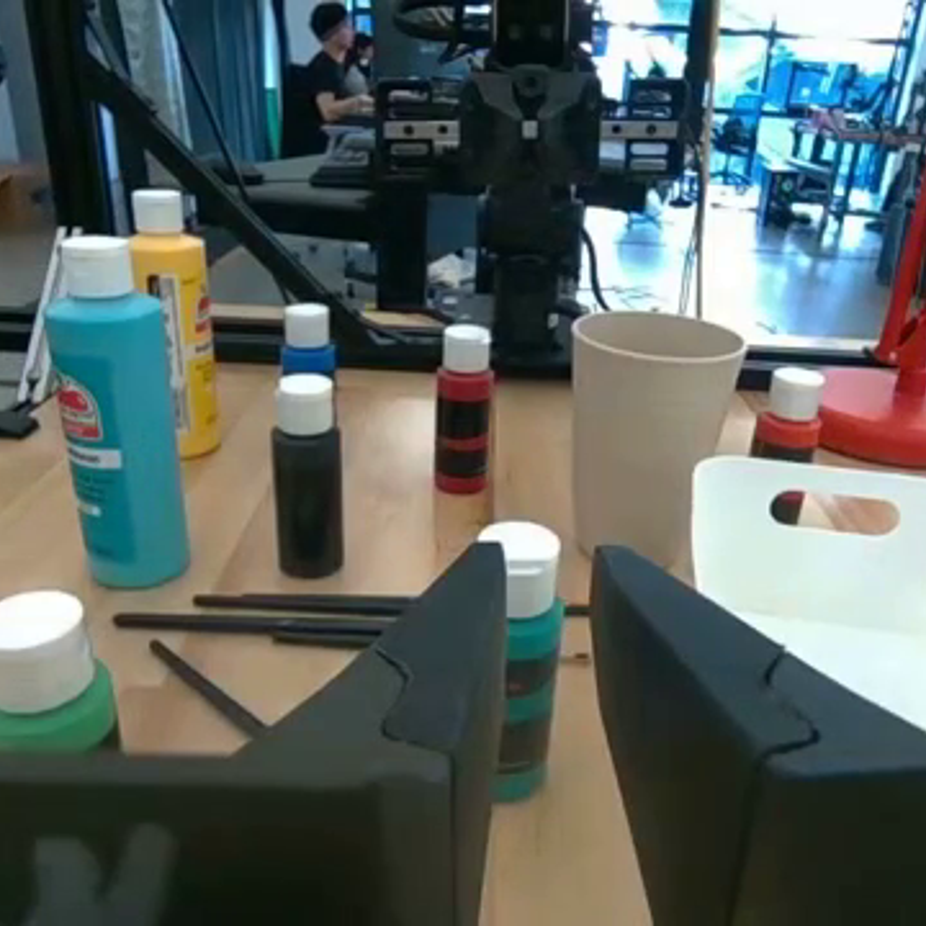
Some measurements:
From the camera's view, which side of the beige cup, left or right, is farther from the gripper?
right

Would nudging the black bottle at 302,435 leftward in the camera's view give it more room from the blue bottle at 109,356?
no

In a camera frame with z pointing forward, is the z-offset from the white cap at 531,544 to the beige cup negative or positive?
positive

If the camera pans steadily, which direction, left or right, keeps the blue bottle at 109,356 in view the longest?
left

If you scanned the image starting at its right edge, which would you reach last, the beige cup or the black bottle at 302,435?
the black bottle

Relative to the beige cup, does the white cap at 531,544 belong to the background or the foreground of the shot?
the foreground

